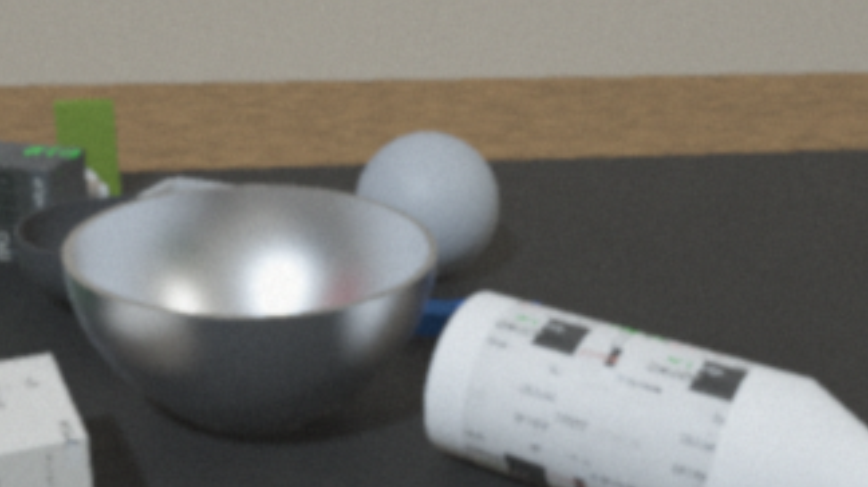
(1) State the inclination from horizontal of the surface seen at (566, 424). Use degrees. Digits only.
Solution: 73
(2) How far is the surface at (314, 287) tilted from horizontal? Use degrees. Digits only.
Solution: 55
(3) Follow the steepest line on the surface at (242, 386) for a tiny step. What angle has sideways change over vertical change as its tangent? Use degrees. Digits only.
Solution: 25
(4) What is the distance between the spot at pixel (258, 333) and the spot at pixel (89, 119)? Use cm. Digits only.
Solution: 34.7
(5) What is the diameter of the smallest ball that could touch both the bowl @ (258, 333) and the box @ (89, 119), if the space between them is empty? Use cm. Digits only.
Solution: 20.5
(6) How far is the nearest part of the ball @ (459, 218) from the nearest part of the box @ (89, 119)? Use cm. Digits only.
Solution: 17.7
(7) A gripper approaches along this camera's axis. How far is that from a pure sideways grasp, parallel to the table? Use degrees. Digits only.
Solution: 21
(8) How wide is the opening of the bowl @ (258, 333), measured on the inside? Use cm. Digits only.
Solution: 13.5
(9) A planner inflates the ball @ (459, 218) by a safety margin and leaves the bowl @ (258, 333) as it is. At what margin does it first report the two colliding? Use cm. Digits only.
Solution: 5.8
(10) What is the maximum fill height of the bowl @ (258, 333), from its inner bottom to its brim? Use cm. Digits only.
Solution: 6.3
